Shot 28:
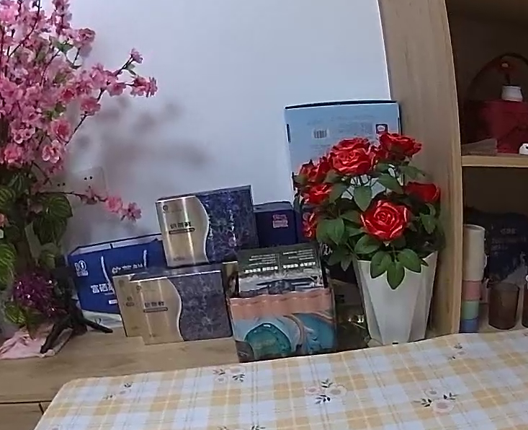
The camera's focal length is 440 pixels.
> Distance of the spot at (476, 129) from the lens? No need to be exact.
Approximately 99 cm.
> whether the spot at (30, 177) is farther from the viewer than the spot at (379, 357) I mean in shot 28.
Yep.
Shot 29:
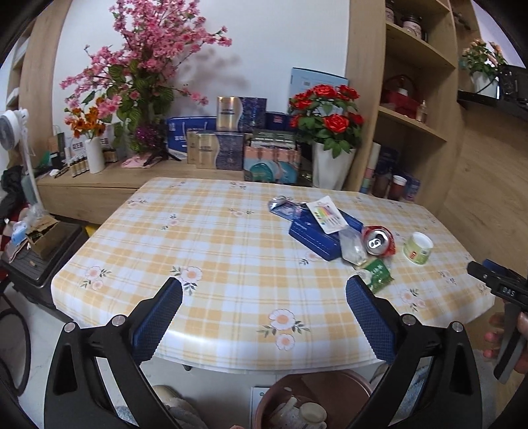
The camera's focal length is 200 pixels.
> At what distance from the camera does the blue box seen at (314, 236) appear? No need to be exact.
Approximately 41 cm.
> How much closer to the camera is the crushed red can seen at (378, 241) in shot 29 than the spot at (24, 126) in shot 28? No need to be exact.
49 cm.
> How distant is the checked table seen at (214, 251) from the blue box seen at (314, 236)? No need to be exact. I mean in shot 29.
Approximately 20 cm.
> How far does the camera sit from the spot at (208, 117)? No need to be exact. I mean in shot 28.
Approximately 112 cm.
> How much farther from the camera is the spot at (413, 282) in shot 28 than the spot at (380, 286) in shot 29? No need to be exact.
48 cm.
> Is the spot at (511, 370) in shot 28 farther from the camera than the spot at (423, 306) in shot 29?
Yep.
